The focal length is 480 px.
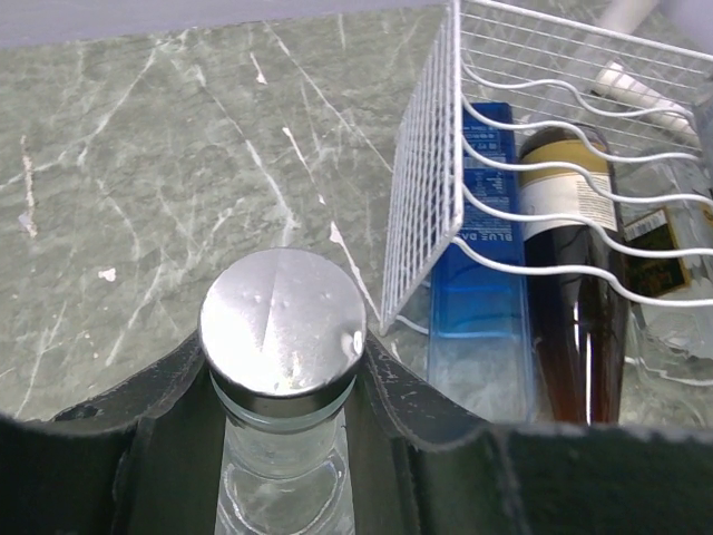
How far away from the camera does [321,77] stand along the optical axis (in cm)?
49.5

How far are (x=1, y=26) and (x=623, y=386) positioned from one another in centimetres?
62.0

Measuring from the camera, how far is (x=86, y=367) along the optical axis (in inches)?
11.85

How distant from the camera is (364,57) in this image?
0.53 m

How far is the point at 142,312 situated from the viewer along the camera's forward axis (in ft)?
1.08

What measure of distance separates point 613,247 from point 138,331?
1.049 ft

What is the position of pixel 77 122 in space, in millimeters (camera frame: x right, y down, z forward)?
(-244, -127, 398)

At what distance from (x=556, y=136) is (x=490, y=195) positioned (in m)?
0.10

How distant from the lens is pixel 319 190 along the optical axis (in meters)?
0.42

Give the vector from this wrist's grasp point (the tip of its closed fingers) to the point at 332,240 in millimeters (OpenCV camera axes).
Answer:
(0, -41, 248)

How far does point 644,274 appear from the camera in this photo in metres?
0.37

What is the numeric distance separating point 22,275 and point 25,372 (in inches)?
2.88

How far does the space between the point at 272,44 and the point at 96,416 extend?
51.0cm

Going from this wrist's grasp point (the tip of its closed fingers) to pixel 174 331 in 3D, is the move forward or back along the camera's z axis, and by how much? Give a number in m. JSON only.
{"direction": "forward", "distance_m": 0.179}

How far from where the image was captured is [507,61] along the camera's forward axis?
0.57 m

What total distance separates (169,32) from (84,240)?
26.0 cm

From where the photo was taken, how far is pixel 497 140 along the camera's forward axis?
38.1cm

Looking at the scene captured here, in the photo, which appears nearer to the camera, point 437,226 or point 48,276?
point 437,226

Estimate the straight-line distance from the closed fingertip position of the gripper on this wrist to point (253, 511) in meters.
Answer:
0.19

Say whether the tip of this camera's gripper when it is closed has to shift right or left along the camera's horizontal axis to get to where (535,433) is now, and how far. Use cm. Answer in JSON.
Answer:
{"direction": "right", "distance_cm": 3.3}

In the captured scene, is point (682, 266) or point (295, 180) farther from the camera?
point (295, 180)

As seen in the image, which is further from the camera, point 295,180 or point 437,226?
point 295,180

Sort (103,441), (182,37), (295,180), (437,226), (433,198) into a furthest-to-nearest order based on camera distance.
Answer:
(182,37)
(295,180)
(433,198)
(437,226)
(103,441)

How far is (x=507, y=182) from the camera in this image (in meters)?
0.37

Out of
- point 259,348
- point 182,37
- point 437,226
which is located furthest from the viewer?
point 182,37

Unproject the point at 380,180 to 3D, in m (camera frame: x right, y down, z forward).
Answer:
(0.020, -0.079, 0.441)

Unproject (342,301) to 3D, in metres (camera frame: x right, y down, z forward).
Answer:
(-0.003, 0.007, 0.104)
